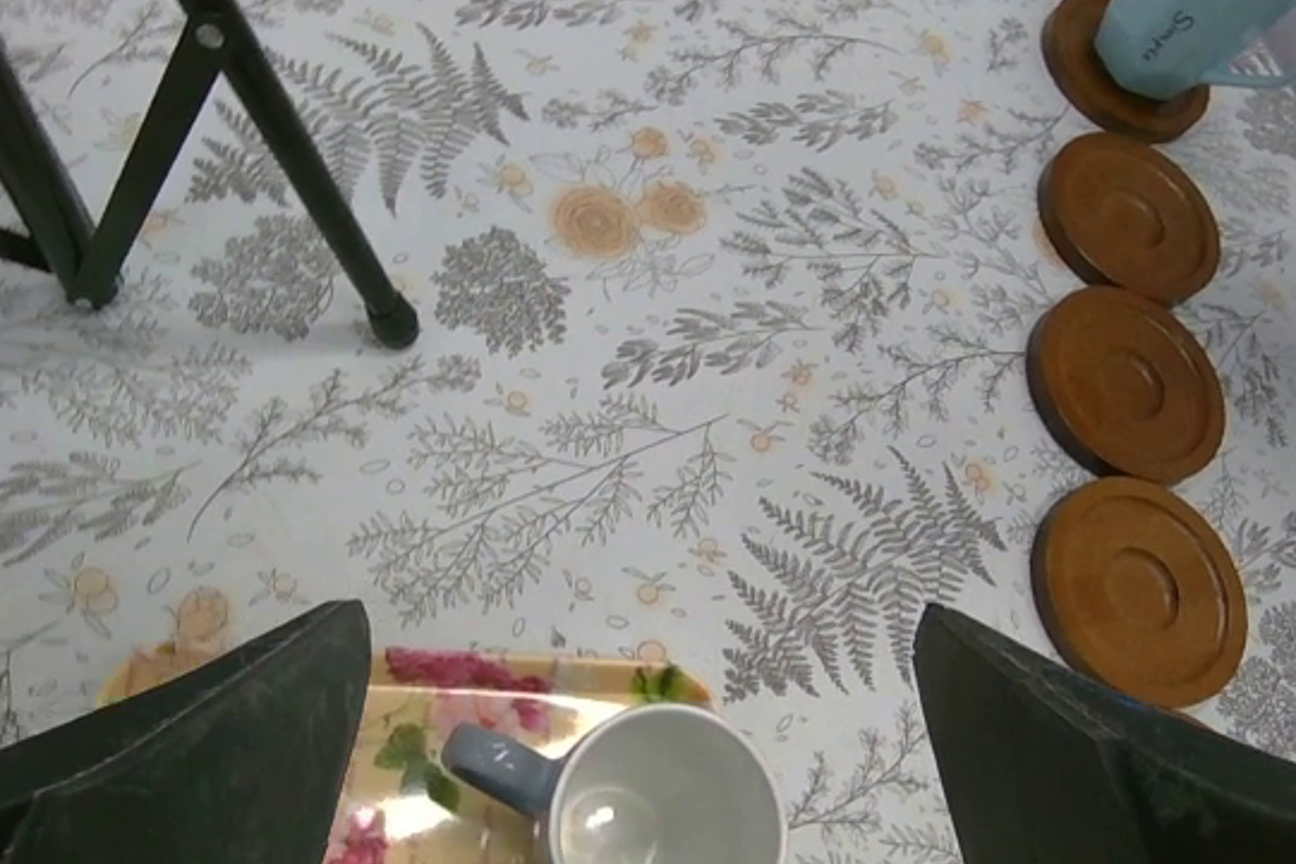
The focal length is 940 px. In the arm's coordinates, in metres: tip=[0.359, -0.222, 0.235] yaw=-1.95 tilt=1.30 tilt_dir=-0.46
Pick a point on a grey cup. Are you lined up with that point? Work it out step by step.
Grey cup: pixel (659, 836)
Where the gripper would land if lowered vertically: (513, 756)
Gap right in the image ≈ 0.059 m
Gap up in the image ≈ -0.016 m
Image right, in the arm's axes = (cos(yaw), sin(yaw)) = (cos(-1.95), sin(-1.95)) = (-0.370, -0.929)
Image up, in the arm's axes = (-sin(yaw), cos(yaw)) = (0.929, -0.370)
Move = gap right × image right + gap up × image up = 0.059 × (-0.370, -0.929) + (-0.016) × (0.929, -0.370) = (-0.037, -0.049) m
Goal = tip + move = (0.359, -0.222) + (-0.037, -0.049) = (0.322, -0.271) m
Length of the move = √((-0.037)² + (-0.049)²) = 0.061 m
Lined up (within 0.02 m)? 0.061 ≥ 0.02, so no
